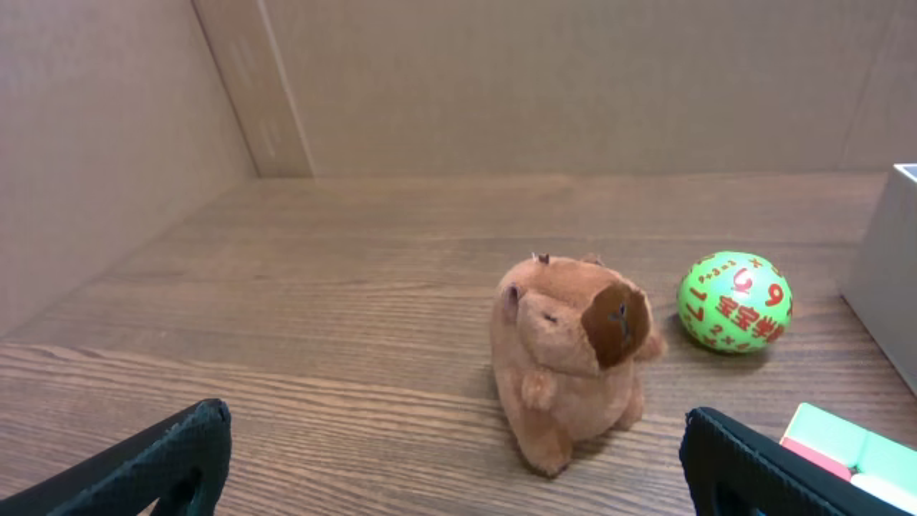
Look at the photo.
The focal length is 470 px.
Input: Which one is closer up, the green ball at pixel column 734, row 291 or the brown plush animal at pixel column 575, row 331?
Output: The brown plush animal sits closer.
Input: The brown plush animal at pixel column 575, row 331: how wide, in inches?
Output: I'd say 3.5 inches.
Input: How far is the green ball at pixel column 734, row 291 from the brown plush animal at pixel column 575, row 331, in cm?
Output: roughly 13.2 centimeters
